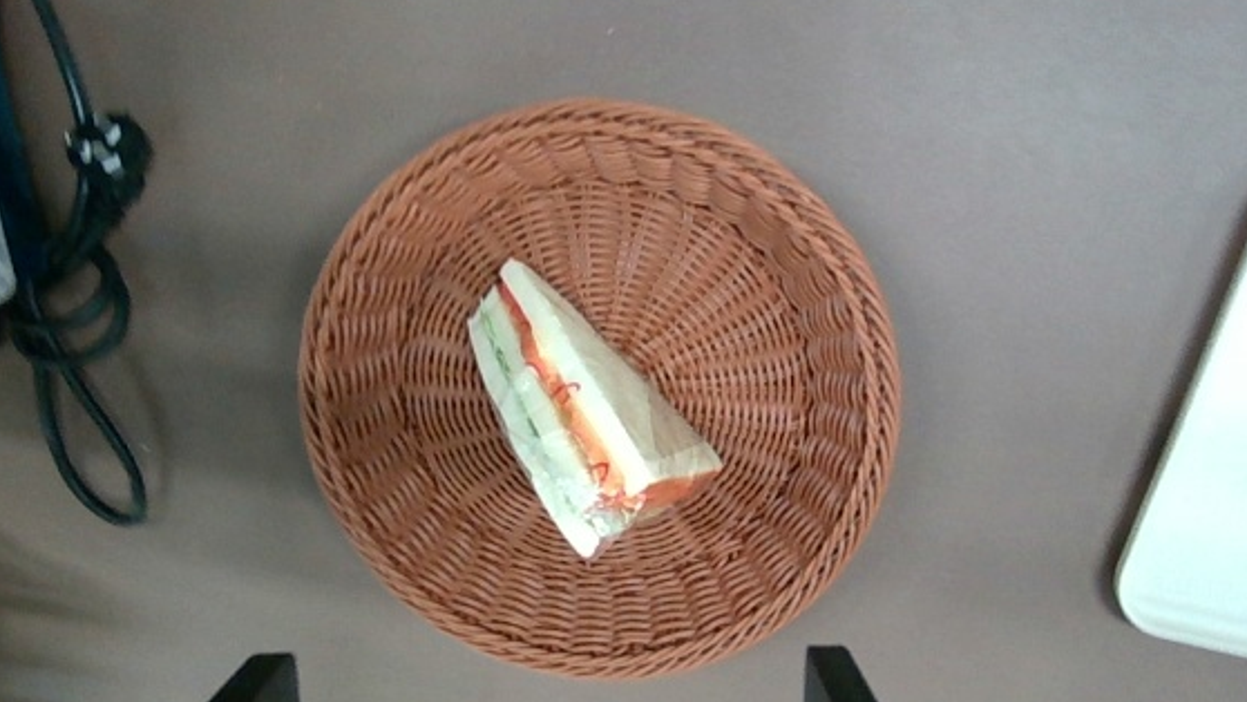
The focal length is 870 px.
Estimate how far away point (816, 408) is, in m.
0.453
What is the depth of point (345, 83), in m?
0.439
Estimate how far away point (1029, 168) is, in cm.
43.3
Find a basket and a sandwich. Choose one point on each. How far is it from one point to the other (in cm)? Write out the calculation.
Basket: pixel (767, 276), depth ≈ 44.5 cm
Sandwich: pixel (588, 414), depth ≈ 37.2 cm
Offset in the image plane ≈ 10.9 cm
Depth offset = 44.5 − 37.2 = 7.3 cm
Total distance = √(offset in the image plane² + depth offset²) = √(10.9² + 7.3²) = 13.1 cm
